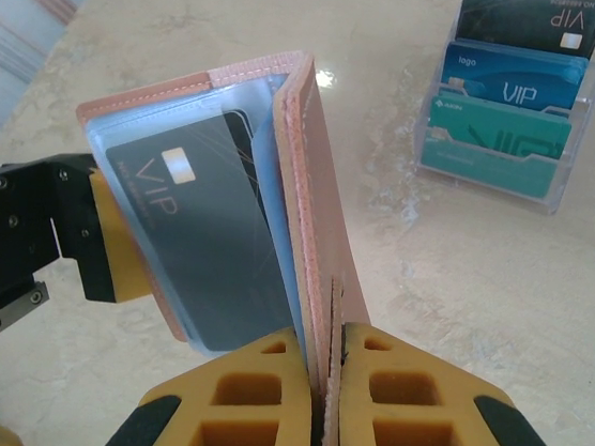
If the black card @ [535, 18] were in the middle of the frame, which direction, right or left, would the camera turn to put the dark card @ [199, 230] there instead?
left

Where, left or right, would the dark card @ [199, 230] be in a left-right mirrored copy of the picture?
right

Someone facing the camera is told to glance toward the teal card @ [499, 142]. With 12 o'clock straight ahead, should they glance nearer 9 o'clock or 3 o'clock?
9 o'clock

